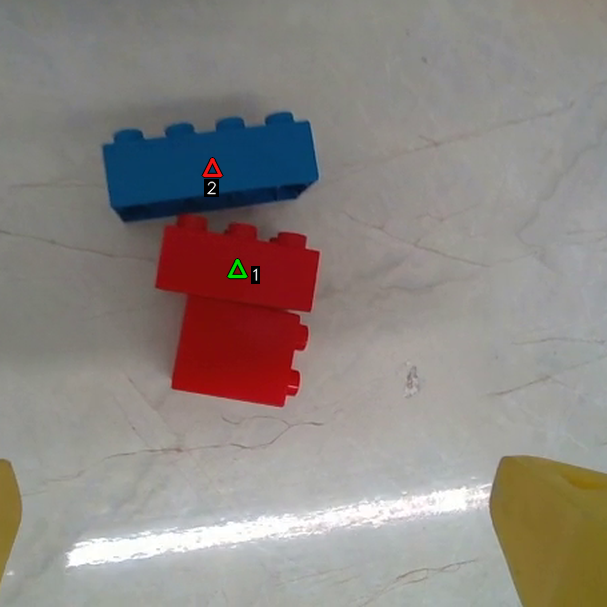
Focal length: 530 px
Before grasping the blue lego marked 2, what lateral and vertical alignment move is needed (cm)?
1.2 centimeters to the left / 3.6 centimeters up
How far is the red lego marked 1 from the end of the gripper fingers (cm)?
7.7 centimeters
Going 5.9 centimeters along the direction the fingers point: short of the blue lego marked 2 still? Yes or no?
yes
